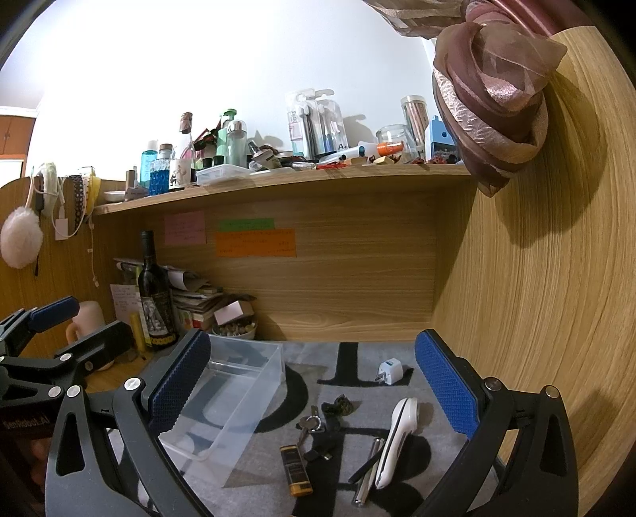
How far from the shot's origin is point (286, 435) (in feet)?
0.902

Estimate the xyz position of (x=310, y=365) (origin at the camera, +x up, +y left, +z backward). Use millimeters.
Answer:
(-199, 2, -451)

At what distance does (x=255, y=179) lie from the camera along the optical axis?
0.319 metres

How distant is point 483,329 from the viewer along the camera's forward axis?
0.877ft

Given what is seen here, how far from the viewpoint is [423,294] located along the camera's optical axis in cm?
51.4

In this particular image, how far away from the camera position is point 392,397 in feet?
1.110

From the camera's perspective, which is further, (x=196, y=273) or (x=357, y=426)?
(x=196, y=273)

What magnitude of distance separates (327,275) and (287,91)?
0.470 m

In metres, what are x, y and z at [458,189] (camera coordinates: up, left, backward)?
(0.123, -0.245, -0.341)

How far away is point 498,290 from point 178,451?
403mm

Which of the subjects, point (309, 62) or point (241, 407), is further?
point (309, 62)

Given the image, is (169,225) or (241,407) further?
(169,225)

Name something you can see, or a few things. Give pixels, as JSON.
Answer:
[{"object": "grey lettered mat", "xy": [278, 489]}]

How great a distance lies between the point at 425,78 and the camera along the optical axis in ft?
1.436

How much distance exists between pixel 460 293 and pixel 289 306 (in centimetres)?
37.8

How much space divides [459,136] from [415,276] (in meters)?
0.404

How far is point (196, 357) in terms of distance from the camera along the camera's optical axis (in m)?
0.090

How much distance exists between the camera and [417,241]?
498mm
